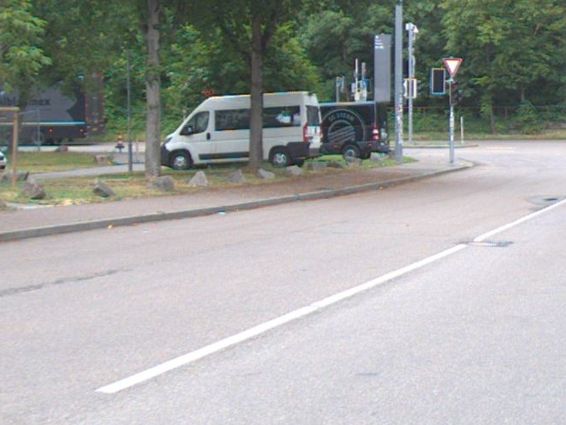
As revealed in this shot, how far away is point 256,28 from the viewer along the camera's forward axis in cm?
4265

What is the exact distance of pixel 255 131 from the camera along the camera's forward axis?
4305 cm

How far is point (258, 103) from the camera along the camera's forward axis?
1689 inches

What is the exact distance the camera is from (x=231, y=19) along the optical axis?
43531 millimetres

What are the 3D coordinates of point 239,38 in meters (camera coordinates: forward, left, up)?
(44.43, 1.34, 5.23)

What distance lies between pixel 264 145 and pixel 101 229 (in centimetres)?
2076

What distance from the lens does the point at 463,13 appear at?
78.4 metres

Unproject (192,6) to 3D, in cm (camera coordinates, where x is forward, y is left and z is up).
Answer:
(3722, 235, 518)

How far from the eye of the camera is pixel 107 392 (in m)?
8.62

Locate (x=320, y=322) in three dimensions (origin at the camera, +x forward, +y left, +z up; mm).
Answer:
(11793, -324, -880)

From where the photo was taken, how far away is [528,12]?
3040 inches

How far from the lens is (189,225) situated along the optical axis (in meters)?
23.5

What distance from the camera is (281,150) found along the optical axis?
46.9 meters
